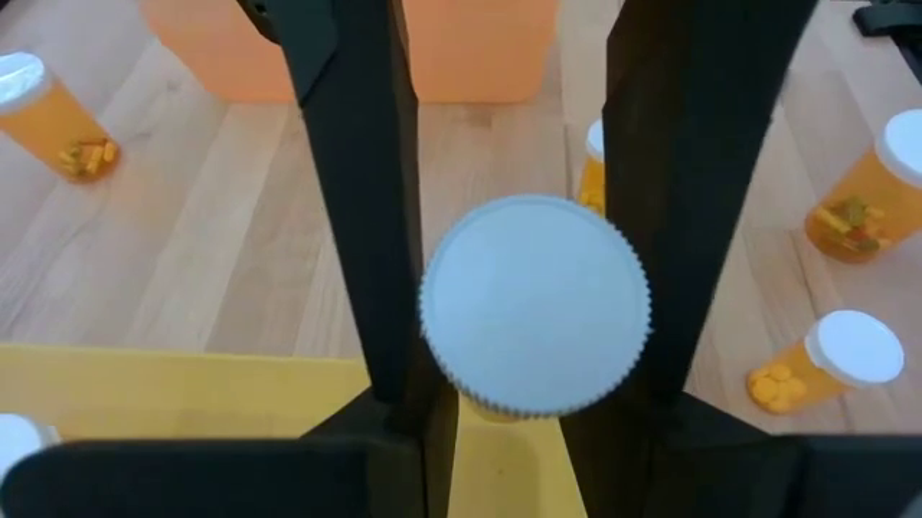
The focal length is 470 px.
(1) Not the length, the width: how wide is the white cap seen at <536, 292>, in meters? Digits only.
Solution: 0.025
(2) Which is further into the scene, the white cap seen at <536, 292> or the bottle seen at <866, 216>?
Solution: bottle
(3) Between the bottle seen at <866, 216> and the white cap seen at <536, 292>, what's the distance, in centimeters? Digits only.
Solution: 25.0
